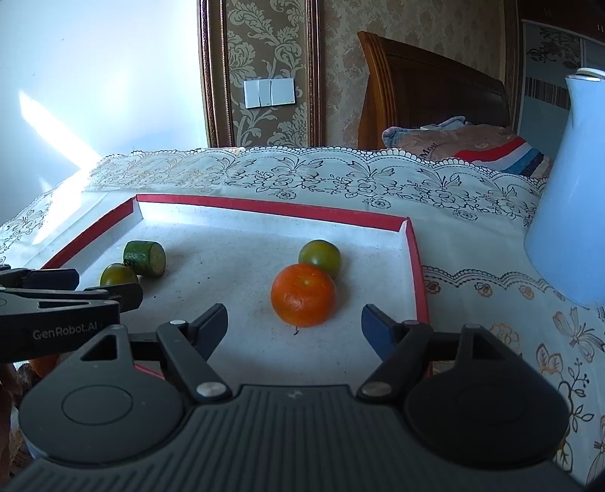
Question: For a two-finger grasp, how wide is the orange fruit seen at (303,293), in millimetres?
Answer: 43

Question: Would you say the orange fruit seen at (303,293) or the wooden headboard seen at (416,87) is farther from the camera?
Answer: wooden headboard

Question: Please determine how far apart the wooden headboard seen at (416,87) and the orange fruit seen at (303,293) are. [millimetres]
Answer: 1227

